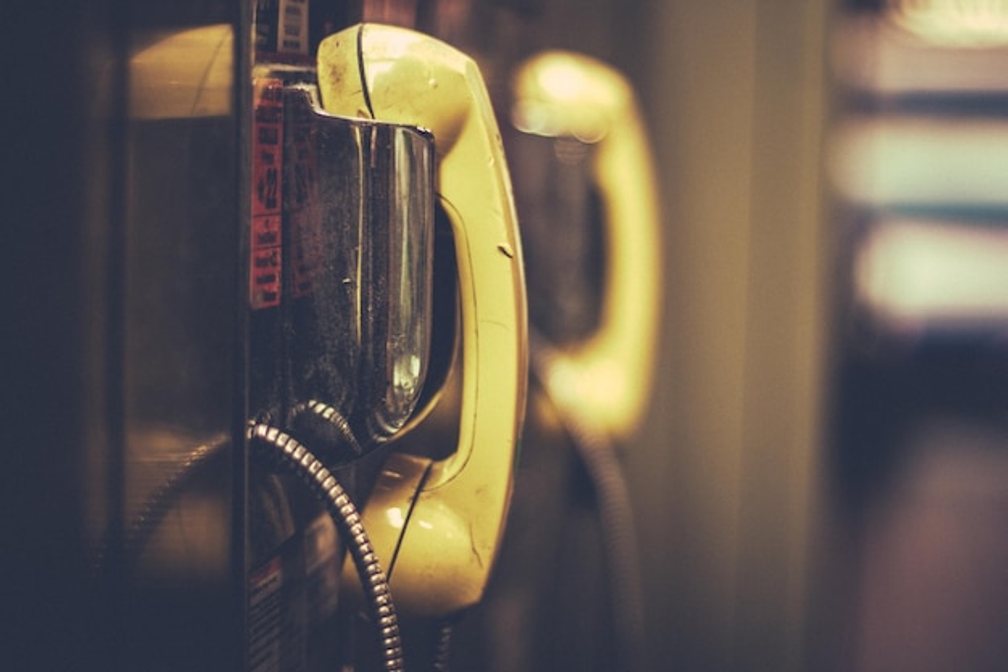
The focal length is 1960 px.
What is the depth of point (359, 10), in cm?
64.4
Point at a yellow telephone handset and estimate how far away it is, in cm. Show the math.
Pixel: (491, 310)
Opposite edges: (429, 39), (467, 605)
Size in the image = sqrt((467 - 429)**2 + (605 - 39)**2) = 567 px
Physical size ~ 19.2 cm
Depth = focal length * physical size / size in the image = 1960 * 19.2 / 567 = 66.4 cm
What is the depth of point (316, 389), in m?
0.590
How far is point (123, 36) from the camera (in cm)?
52.3
